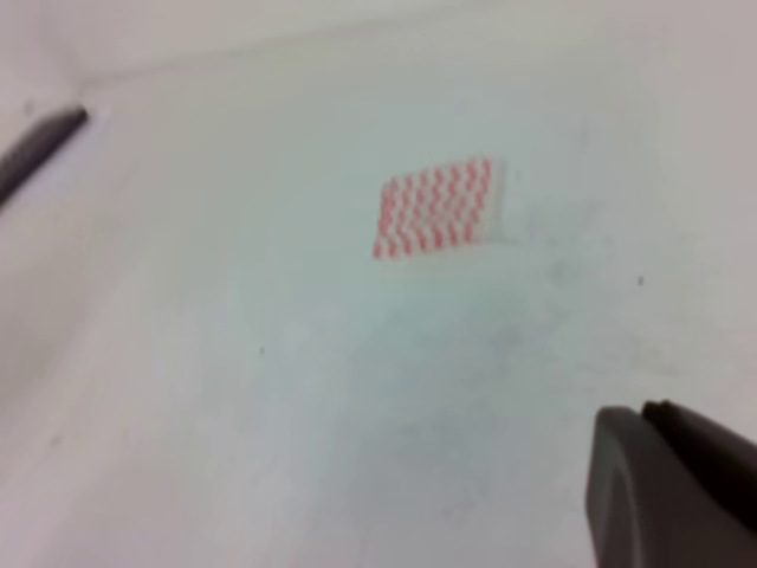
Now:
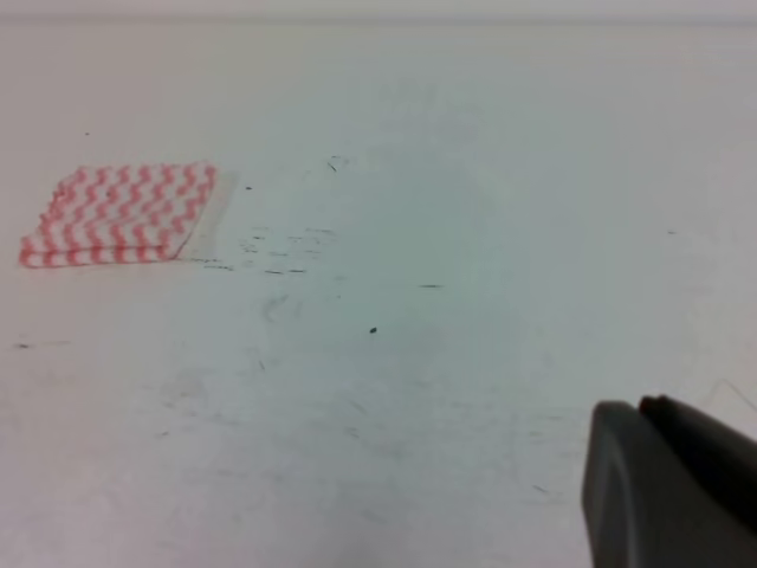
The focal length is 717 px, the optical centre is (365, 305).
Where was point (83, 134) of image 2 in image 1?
[385, 147]
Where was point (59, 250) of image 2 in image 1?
[398, 245]
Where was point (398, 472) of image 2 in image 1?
[669, 383]
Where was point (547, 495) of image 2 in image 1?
out of view
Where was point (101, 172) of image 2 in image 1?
[408, 178]
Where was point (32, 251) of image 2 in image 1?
[381, 248]
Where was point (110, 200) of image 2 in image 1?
[420, 201]
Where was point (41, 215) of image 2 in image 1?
[378, 221]
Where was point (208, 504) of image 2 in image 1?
[543, 411]
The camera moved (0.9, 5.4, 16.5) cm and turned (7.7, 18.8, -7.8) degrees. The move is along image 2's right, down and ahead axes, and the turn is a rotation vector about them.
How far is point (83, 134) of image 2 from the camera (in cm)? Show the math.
Same point in image 1: (385, 147)
Lens distortion: small
With the camera's turn undone = (385, 147) rotated by (-7.7, -18.8, 7.8) degrees = (161, 230)
Shift in y = 230 - 134 = 96 px
Pixels from centre = 230 - 305 = -75 px
Depth = (focal length * move down - pixels from centre * move ahead) / shift = (717 * 5.4 - (-75) * 16.5) / 96 = (3871.8 - (-1237.5)) / 96 = 5109.3 / 96 = 53.2 cm
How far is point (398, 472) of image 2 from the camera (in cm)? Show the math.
Same point in image 1: (669, 383)
Lens distortion: small
With the camera's turn undone = (669, 383) rotated by (-7.7, -18.8, 7.8) degrees = (403, 497)
Shift in y = 497 - 472 = 25 px
Pixels from centre = 497 - 305 = 192 px
Depth = (focal length * move down - pixels from centre * move ahead) / shift = (717 * 5.4 - 192 * 16.5) / 25 = (3871.8 - 3168) / 25 = 703.8 / 25 = 28.2 cm
